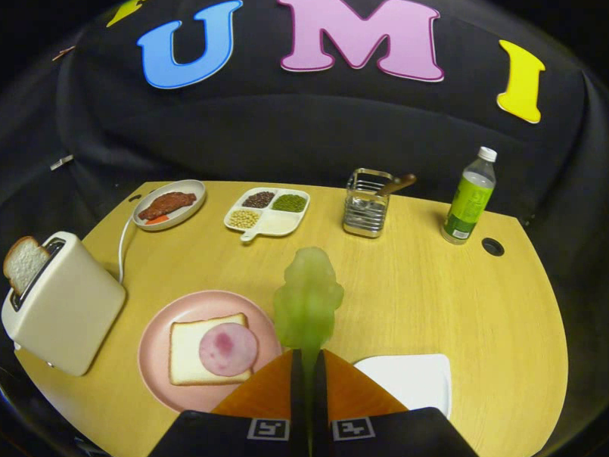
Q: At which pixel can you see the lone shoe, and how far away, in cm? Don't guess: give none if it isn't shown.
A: none
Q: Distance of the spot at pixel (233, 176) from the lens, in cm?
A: 70.8
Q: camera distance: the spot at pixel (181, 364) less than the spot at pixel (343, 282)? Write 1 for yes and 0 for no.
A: 1
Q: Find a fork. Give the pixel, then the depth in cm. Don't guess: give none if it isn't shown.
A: none
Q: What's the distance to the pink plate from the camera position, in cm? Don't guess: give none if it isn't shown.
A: 27.0
